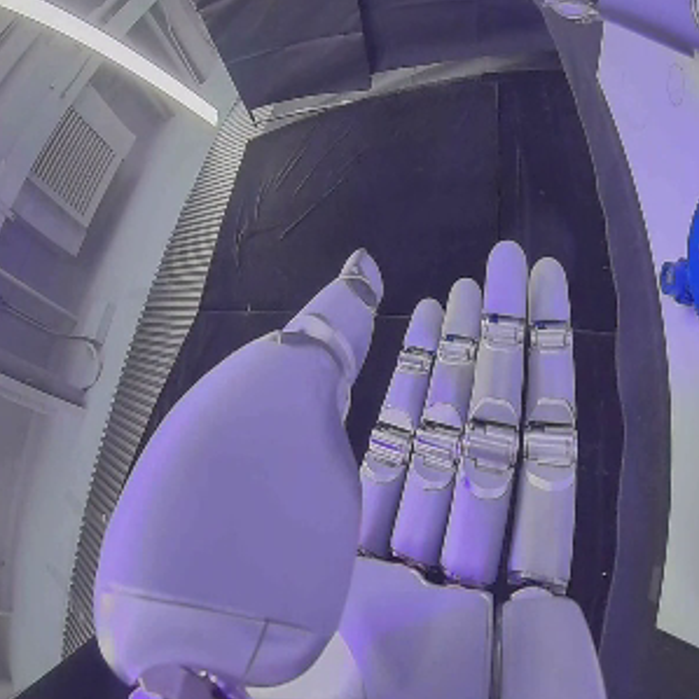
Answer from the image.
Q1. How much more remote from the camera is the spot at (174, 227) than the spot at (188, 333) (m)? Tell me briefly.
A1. Looks like 0.468m.

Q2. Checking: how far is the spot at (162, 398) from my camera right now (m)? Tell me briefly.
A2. 1.076m, roughly.

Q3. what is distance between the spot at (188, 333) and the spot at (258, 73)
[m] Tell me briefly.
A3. Approximately 0.924m.

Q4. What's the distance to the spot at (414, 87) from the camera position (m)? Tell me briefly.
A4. Looks like 0.994m.

